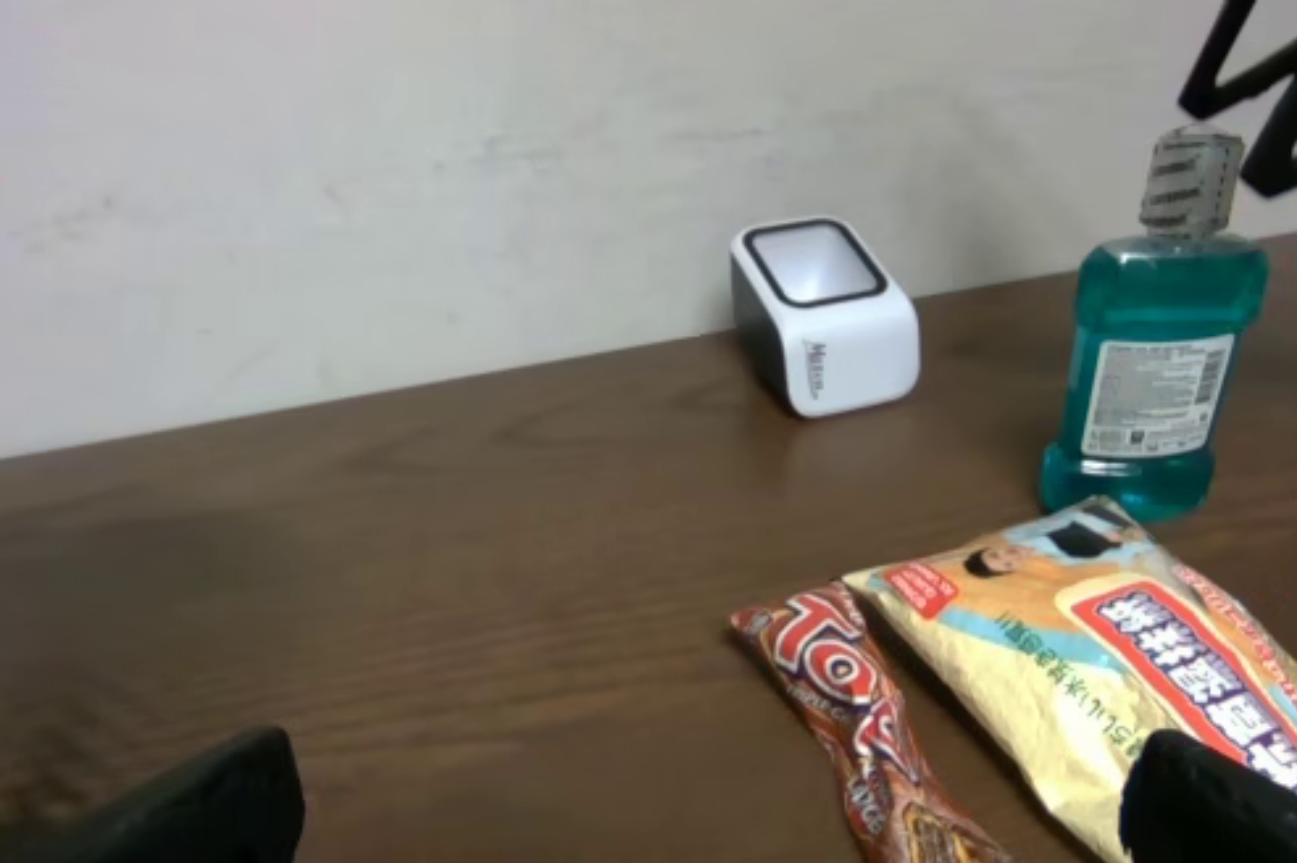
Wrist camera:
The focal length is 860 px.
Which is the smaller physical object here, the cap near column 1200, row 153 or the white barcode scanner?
The cap
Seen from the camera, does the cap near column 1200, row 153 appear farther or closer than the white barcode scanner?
Closer
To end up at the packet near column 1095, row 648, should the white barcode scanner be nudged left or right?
Right
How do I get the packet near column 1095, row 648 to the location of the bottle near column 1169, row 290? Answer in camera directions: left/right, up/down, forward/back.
6.2 centimeters to the right, 13.4 centimeters up and 6.8 centimeters forward
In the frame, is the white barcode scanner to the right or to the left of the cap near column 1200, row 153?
Left
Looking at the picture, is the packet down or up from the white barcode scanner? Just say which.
Down
